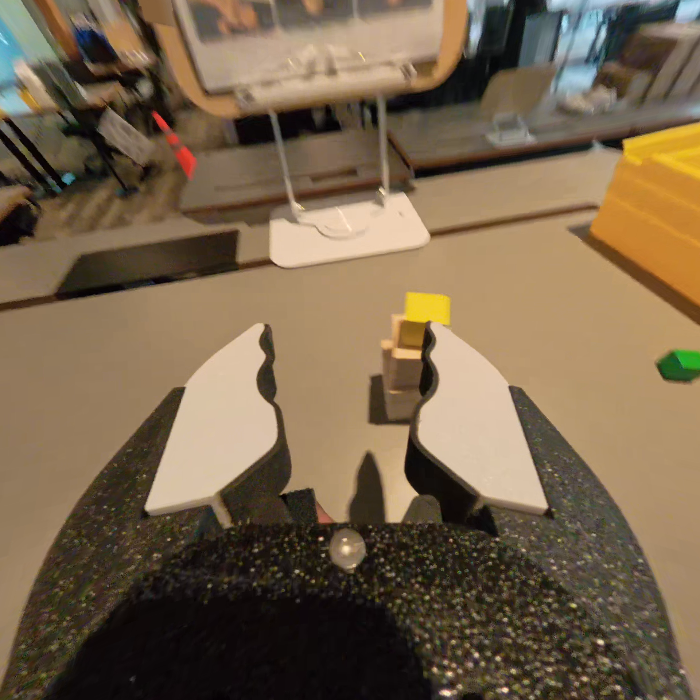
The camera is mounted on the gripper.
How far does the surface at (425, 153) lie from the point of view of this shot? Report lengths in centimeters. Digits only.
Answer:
156.4
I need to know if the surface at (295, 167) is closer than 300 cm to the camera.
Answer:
yes
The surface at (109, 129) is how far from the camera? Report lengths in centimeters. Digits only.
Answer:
305.7
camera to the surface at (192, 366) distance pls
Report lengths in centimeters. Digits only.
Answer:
31.2
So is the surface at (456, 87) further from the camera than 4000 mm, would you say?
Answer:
no
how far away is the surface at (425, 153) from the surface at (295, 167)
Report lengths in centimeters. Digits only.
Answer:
73.3
